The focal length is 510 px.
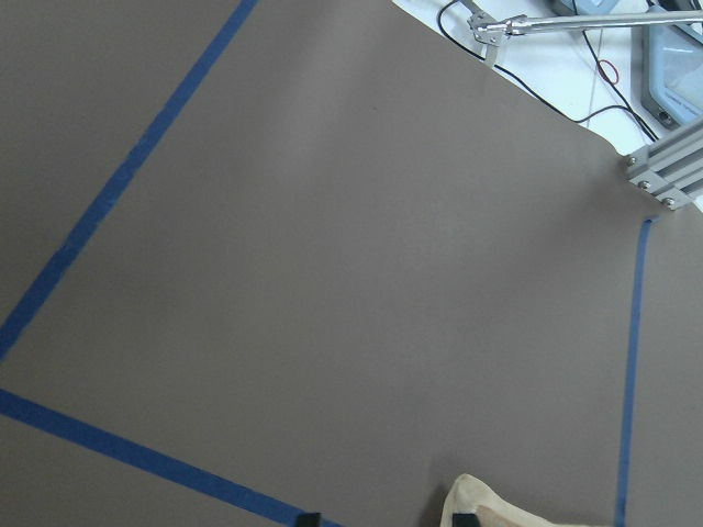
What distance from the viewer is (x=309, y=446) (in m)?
0.287

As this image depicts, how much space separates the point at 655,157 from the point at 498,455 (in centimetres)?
31.5

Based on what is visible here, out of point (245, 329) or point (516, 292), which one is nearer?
point (245, 329)

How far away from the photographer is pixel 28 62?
297mm

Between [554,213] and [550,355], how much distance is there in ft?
0.412

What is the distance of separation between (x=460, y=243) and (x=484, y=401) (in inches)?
4.52

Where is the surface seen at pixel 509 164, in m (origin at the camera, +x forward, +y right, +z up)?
(0.432, 0.133, 0.087)

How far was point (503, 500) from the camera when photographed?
1.061 ft

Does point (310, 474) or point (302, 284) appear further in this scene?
point (302, 284)

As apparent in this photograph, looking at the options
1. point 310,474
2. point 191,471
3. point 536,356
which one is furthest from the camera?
point 536,356

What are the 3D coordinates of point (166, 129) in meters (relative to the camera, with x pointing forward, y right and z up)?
(0.318, -0.115, 0.086)

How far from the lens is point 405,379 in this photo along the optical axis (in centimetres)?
32.5

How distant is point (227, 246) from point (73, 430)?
126mm

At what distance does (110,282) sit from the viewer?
10.81 inches

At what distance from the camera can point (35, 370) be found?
24.7 cm

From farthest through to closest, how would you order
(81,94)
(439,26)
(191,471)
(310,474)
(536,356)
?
(439,26), (536,356), (81,94), (310,474), (191,471)

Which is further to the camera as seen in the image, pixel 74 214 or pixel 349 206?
pixel 349 206

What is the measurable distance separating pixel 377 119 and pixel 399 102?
29 millimetres

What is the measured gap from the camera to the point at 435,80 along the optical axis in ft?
1.410

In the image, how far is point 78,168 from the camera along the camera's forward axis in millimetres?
288

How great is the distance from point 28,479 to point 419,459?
0.674ft

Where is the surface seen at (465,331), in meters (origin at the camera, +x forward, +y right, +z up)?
(0.356, 0.079, -0.045)

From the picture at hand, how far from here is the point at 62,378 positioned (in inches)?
9.86
